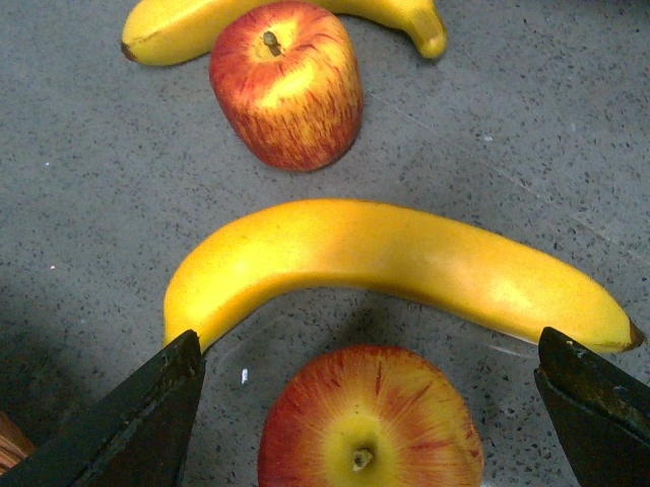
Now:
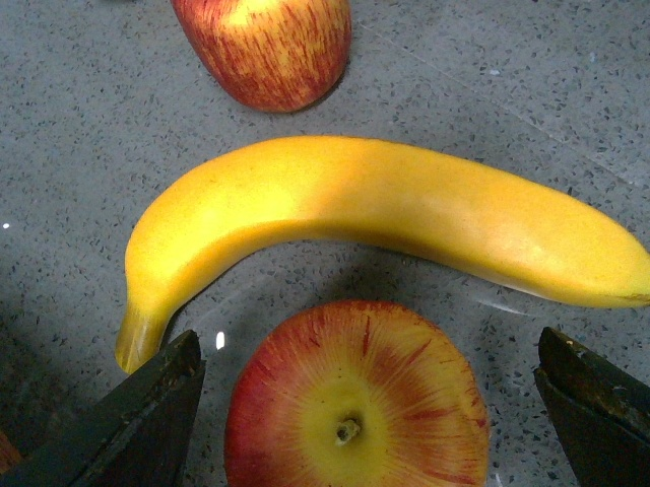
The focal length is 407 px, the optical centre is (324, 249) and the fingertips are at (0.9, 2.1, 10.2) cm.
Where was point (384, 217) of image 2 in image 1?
[392, 271]
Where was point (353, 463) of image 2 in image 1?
[368, 485]
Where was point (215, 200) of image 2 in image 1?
[246, 254]
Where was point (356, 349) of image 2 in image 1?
[370, 389]
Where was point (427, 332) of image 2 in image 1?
[429, 375]
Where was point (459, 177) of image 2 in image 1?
[457, 239]
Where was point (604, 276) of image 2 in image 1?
[582, 326]
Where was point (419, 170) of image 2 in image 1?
[422, 233]
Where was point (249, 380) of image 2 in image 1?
[280, 414]
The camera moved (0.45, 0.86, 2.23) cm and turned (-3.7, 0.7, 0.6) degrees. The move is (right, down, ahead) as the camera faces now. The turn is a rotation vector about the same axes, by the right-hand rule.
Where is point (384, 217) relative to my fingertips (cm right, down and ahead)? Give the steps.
Same point in image 1: (392, 271)
Lens distortion: small
Without the rotation = (392, 271) rotated by (3.7, -0.7, -0.6) degrees = (387, 244)
Parallax in y = 244 - 217 = 27 px
Pixels from centre = 244 - 249 = -5 px
Depth = (focal length * move down - pixels from centre * move ahead) / parallax = (407 * 0.86 - (-5) * 2.23) / 27 = (350.02 - (-11.15)) / 27 = 361.17 / 27 = 13.4 cm
Right of the camera = (x - centre x) * depth / focal length = (384 - 324) * 13.4 / 407 = 2.0 cm
Down from the camera = (y - centre y) * depth / focal length = (217 - 249) * 13.4 / 407 = -1.1 cm
From the fingertips = (right, down, depth) - fingertips = (2.0, -1.1, 13.4) - (0.9, 2.1, 10.2) = (1.1, -3.2, 3.2) cm
If I closed now, would that point be between the fingertips? no
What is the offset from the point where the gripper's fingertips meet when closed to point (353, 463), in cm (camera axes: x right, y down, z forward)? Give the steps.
Same point in image 1: (368, 485)
Lens distortion: small, but the parallax is too slight for a reliable depth
Depth by eye ~ 8.7 cm
Right of the camera = (x - centre x) * depth / focal length = (353 - 324) * 8.7 / 407 = 0.6 cm
Down from the camera = (y - centre y) * depth / focal length = (463 - 249) * 8.7 / 407 = 4.6 cm
From the fingertips = (right, down, depth) - fingertips = (0.6, 4.6, 8.7) - (0.9, 2.1, 10.2) = (-0.3, 2.5, -1.5) cm
If I closed now, would that point be between the fingertips? maybe
